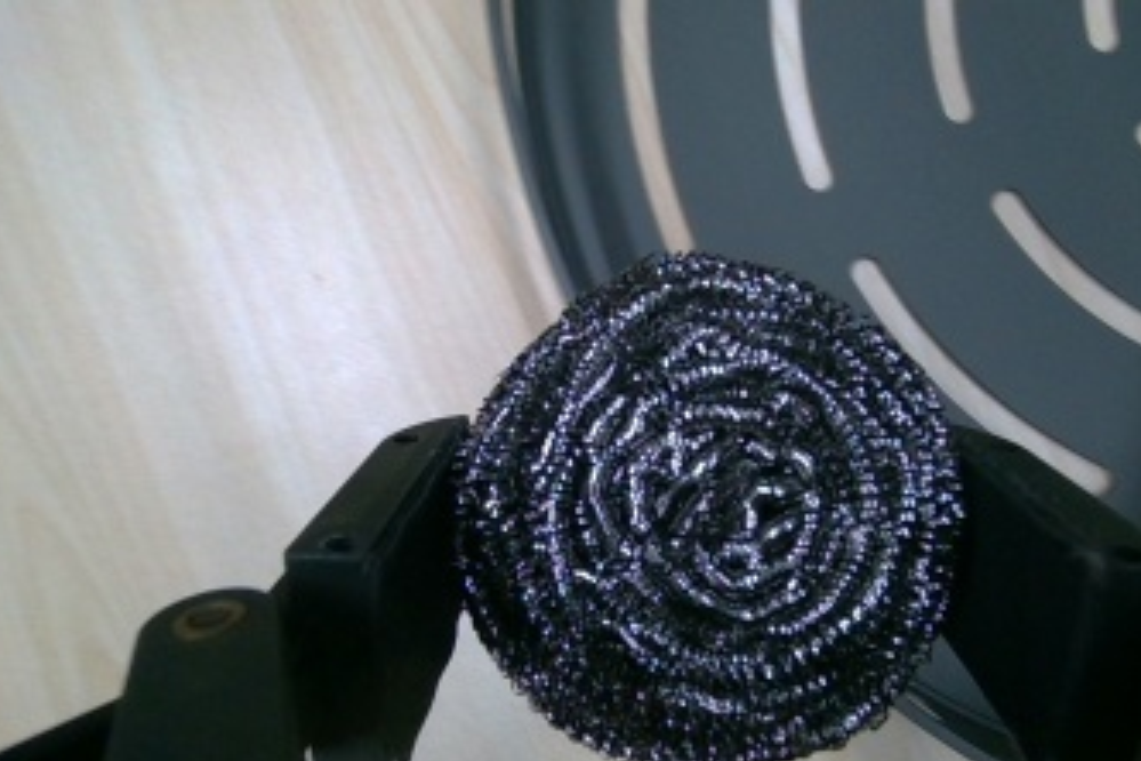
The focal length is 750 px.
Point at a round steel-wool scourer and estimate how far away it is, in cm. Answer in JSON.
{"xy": [714, 512], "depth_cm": 6.7}
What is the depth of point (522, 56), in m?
0.196
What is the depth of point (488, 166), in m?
0.201
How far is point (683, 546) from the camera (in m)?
0.068
